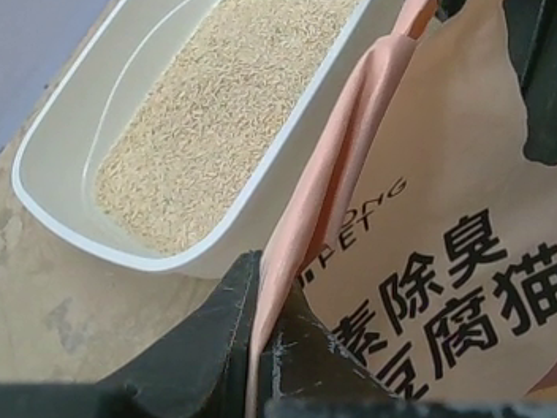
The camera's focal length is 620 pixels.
camera range gap the spot at pixel (48, 163) over the spot at pixel (285, 190): 13.0 cm
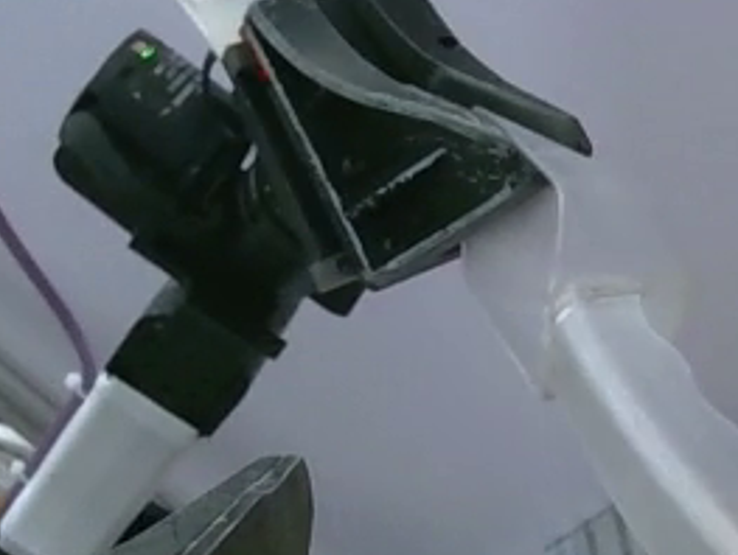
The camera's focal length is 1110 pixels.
camera range gap the spot at pixel (29, 298) over the spot at pixel (627, 245): 61.0 cm
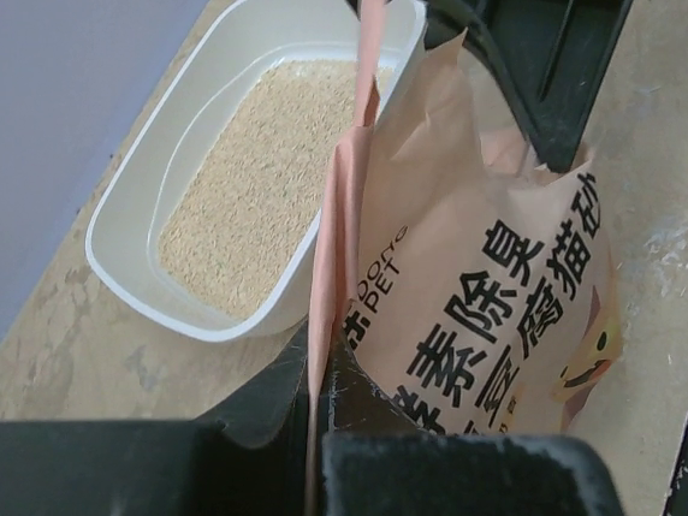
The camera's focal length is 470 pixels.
camera range gap the spot at pixel (626, 153) over the spot at pixel (529, 289): 16.2 cm
